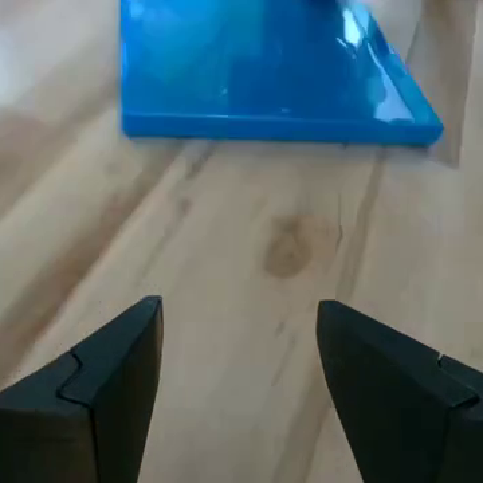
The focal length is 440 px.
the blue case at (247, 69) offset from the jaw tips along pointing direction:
18.0 centimetres.
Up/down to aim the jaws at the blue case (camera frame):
Up.
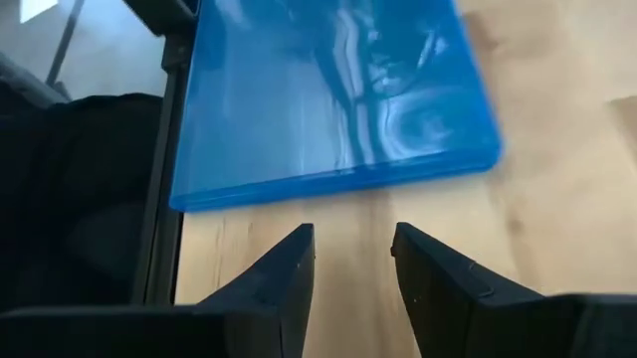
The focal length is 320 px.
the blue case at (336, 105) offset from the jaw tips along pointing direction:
7.5 centimetres.
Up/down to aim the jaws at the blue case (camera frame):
Up.
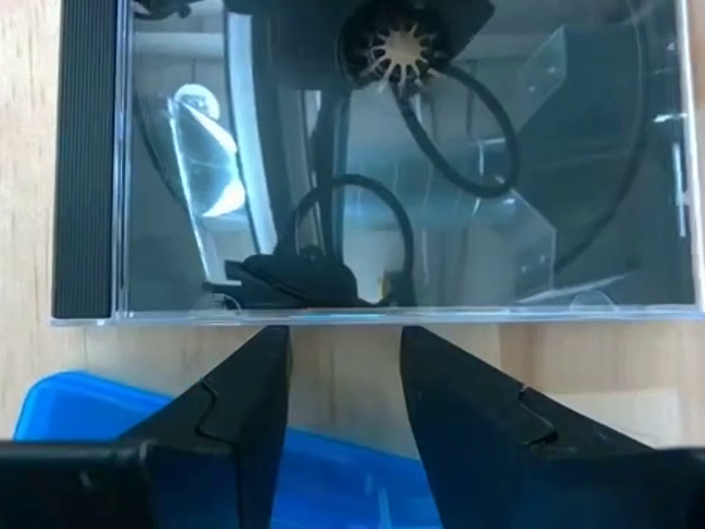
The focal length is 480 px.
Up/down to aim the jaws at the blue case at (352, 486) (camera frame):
Down.
